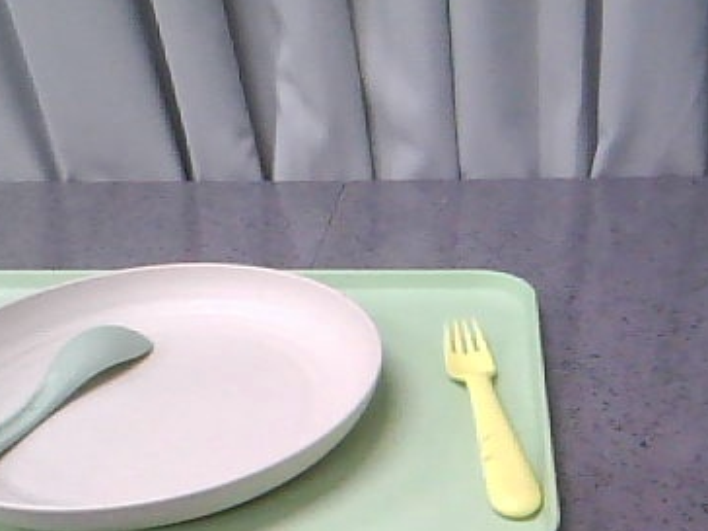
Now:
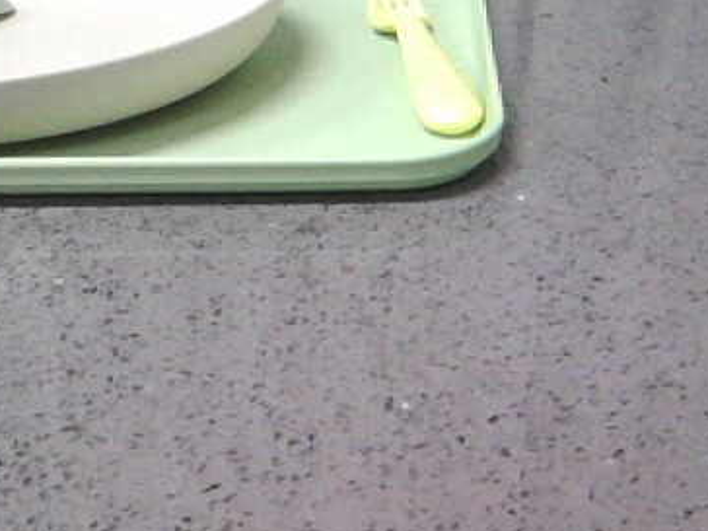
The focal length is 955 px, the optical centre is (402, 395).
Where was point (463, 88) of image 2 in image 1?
[525, 465]
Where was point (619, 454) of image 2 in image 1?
out of view
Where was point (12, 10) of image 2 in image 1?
[149, 345]
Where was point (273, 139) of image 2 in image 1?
[368, 512]
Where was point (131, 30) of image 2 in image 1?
[246, 366]
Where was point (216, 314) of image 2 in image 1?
out of view
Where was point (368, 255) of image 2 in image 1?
out of view
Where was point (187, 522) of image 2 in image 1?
out of view
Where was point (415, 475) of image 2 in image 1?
out of view
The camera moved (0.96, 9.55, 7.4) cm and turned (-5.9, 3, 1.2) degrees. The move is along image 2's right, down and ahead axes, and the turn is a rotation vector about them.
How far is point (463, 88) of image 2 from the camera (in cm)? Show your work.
In image 1: (525, 465)
Lens distortion: small
Corrected for the turn = (525, 465) rotated by (5.9, -3, -1.2) degrees = (475, 364)
Parallax in y = 364 − 88 = 276 px
Pixels from centre = 364 − 395 = -31 px
Depth = (focal length × move down − pixels from centre × move ahead) / parallax = (955 × 9.55 − (-31) × 7.4) / 276 = (9120.25 − (-229.4)) / 276 = 9349.65 / 276 = 33.9 cm
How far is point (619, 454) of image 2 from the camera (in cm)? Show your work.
In image 1: out of view, so can't triangulate
Depth ≈ 19.8 cm
